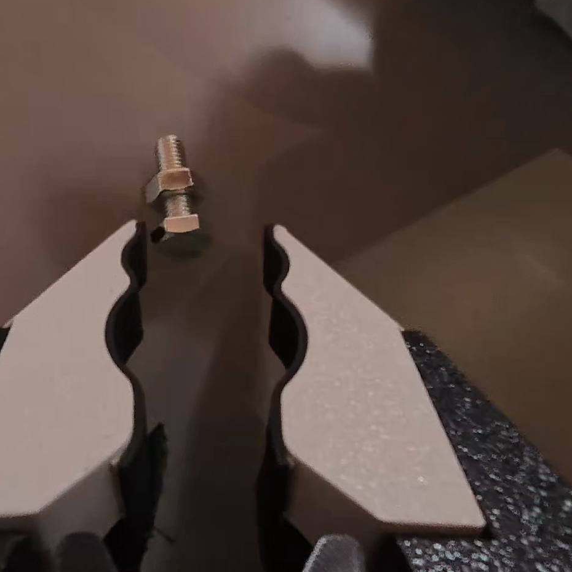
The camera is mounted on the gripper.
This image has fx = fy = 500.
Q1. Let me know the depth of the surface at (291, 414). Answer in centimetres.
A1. The surface at (291, 414) appears at a camera distance of 7.8 cm.

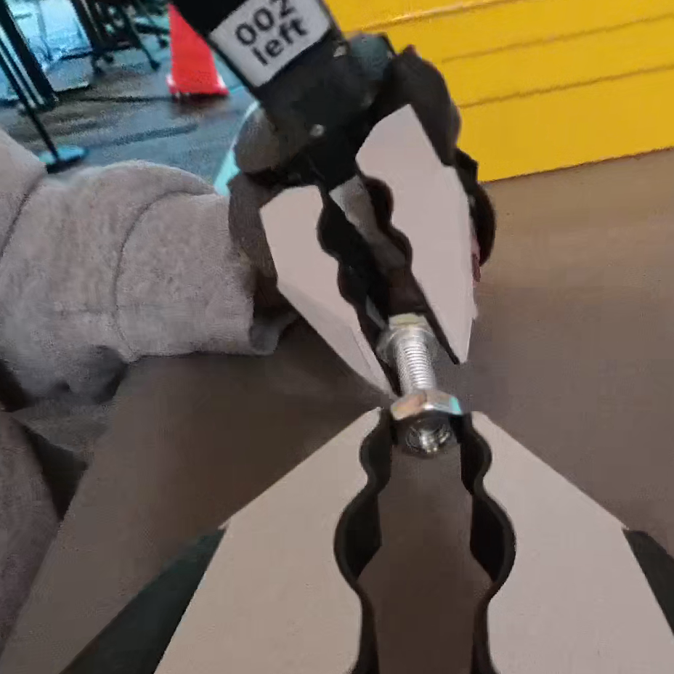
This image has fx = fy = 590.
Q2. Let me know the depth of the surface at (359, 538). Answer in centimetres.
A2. The surface at (359, 538) appears at a camera distance of 9.8 cm.

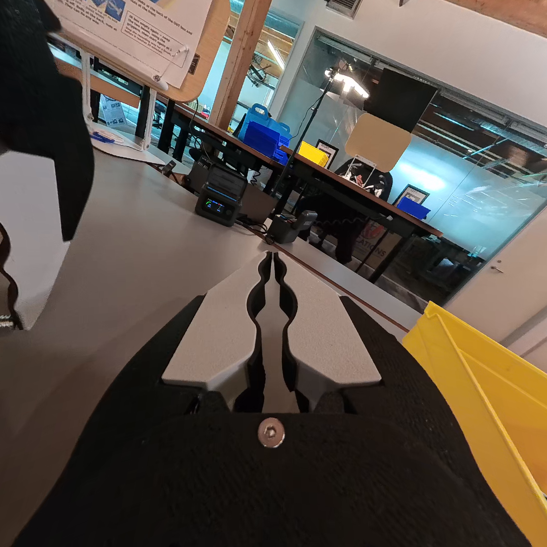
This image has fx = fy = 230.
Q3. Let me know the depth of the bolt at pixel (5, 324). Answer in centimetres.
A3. The bolt at pixel (5, 324) appears at a camera distance of 12.8 cm.

